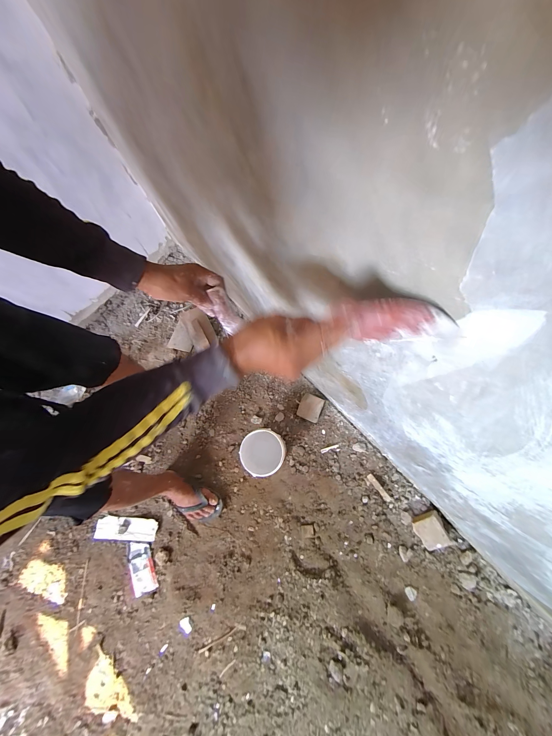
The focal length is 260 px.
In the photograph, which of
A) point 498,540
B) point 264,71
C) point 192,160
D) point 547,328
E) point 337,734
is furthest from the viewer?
point 337,734

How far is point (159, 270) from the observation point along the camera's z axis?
0.429 m

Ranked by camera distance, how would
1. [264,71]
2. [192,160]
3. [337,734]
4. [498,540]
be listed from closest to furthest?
1. [264,71]
2. [192,160]
3. [498,540]
4. [337,734]

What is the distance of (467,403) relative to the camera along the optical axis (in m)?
0.343

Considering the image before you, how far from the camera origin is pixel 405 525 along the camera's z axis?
91.9 cm

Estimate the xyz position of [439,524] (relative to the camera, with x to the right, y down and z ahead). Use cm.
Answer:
(53.8, 51.3, 86.1)

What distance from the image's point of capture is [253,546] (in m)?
0.949

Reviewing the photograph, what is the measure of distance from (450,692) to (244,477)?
874 mm

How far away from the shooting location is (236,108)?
11.75 inches

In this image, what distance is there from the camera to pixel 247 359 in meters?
0.330

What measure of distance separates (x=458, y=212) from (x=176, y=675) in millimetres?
1396

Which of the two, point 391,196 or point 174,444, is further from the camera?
point 174,444

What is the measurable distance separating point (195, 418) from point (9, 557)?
0.839 m

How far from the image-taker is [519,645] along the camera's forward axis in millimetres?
800

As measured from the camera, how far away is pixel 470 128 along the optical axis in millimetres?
157

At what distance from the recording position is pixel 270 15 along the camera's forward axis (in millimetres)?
202

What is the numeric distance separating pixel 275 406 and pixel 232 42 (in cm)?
96.6

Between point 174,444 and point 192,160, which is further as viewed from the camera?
point 174,444

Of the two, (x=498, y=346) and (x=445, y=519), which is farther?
(x=445, y=519)

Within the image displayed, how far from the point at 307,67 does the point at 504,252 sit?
206mm

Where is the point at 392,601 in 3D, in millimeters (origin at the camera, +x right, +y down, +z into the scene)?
(383, 770, 865)

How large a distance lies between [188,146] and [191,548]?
117.0cm

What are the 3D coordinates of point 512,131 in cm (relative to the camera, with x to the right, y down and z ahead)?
(13.1, -13.1, 14.5)
